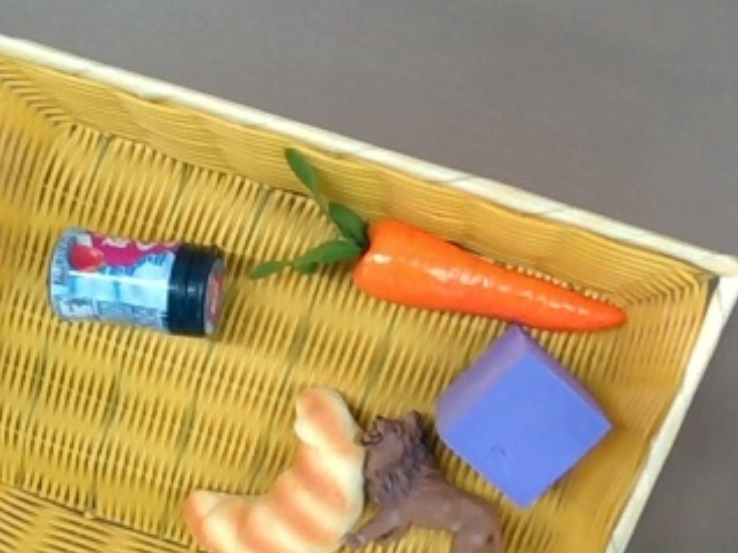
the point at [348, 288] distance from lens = 19.1 inches.
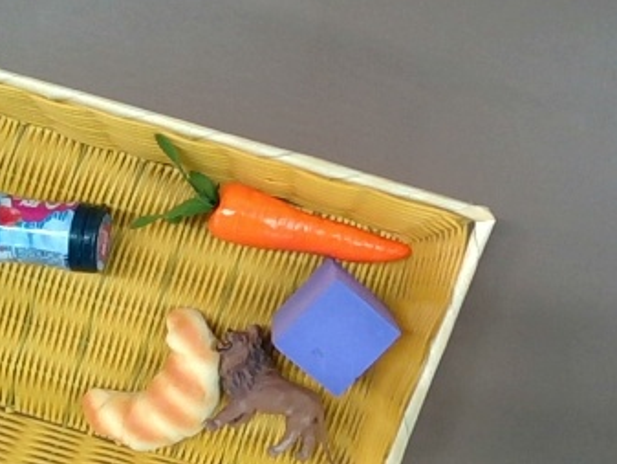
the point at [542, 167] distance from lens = 20.2 inches.
